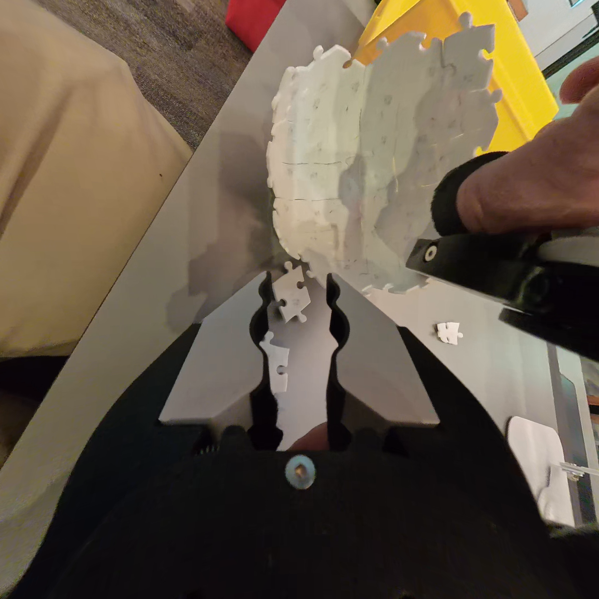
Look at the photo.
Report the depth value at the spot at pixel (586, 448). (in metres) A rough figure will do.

0.42 m.

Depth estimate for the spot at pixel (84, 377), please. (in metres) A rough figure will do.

0.11 m.

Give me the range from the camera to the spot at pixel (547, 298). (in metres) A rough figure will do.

0.06 m.

